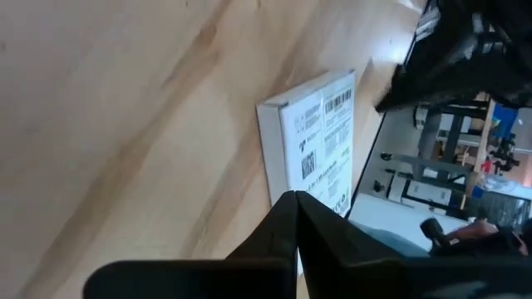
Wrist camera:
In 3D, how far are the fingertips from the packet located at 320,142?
60 mm
